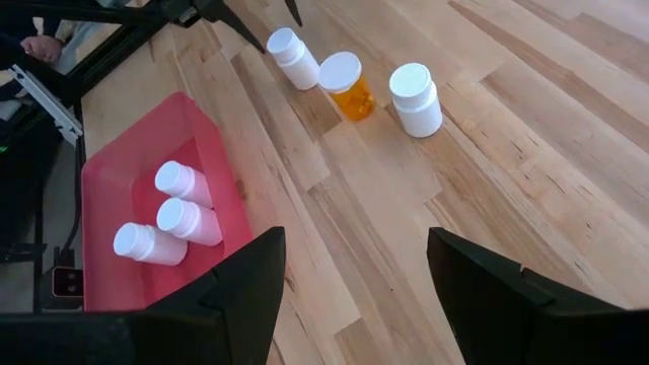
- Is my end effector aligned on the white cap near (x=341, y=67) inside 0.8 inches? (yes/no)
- no
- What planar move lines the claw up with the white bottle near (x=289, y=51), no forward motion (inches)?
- 2.3 inches left / 2.5 inches up
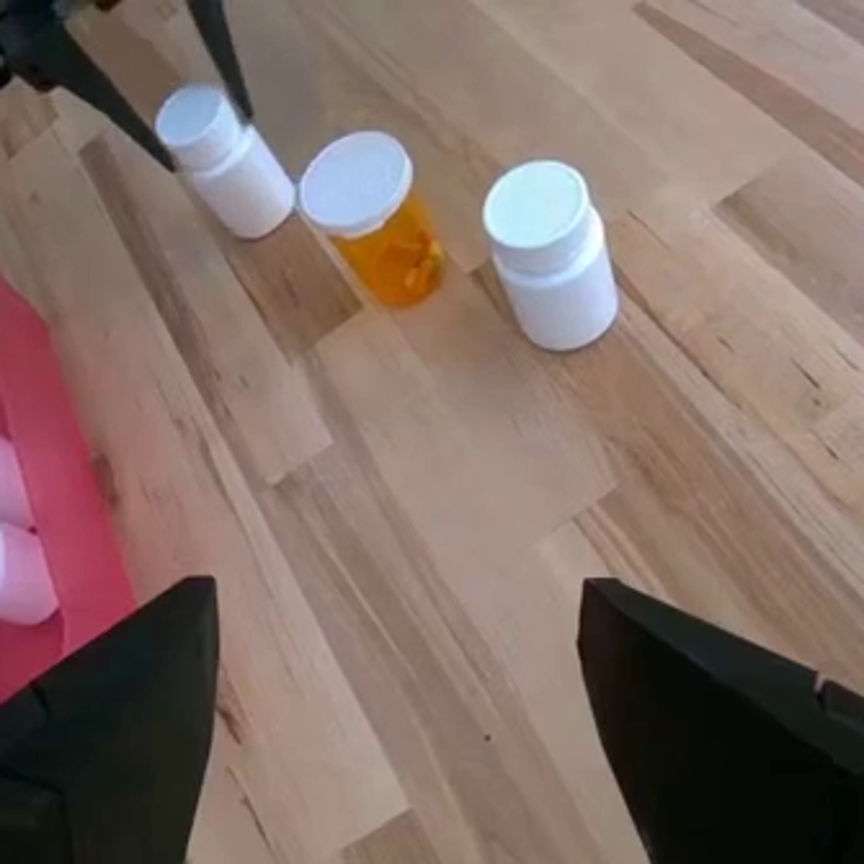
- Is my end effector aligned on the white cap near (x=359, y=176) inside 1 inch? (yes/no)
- no
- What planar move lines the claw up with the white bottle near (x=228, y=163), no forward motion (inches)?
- 2.3 inches left / 2.0 inches up
